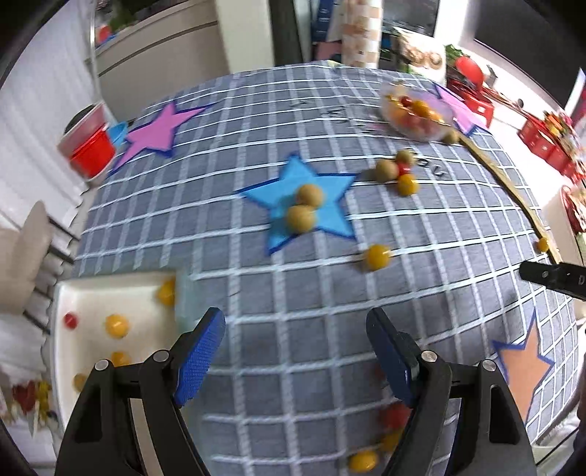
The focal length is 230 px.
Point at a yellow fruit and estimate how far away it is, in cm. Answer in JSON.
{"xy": [377, 256], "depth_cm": 17.8}
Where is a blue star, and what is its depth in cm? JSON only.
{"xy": [275, 194], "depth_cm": 23.0}
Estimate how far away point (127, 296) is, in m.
0.185
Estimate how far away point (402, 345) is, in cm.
7.6
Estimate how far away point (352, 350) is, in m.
0.162
